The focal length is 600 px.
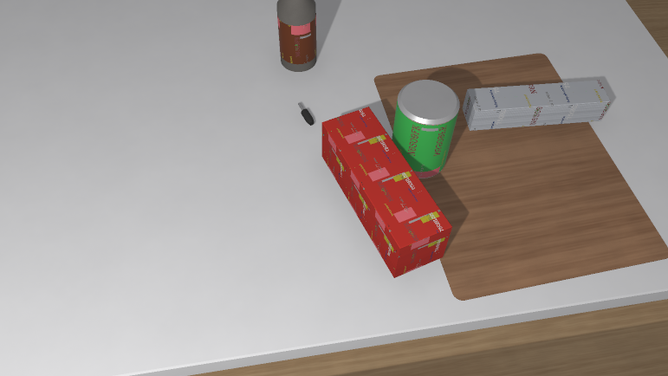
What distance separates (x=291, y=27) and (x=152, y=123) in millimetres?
232

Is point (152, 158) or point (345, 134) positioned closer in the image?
point (345, 134)

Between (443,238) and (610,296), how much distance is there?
206 millimetres

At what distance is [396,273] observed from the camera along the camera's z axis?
67.6 cm

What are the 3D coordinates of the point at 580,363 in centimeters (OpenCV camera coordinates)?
(51.9, 36.8, 124.3)

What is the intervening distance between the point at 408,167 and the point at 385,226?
3.36 inches

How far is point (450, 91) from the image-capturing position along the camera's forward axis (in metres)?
0.711

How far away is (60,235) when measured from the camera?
71.5 centimetres

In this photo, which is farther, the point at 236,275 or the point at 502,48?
the point at 502,48

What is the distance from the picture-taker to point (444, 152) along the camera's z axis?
743 mm

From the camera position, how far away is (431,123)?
68.4 cm

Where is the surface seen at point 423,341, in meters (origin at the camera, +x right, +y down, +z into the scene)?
(0.190, 0.327, 1.268)

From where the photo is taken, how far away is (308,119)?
0.819 meters

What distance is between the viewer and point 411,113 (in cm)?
68.8

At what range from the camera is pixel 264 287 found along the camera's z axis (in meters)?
0.677

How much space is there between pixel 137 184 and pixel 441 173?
1.275 feet

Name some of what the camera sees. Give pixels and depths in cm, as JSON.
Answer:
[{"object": "box", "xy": [384, 191], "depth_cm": 67.4}, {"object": "bottle", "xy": [296, 23], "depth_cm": 81.8}, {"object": "can", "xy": [425, 125], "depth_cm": 68.6}]
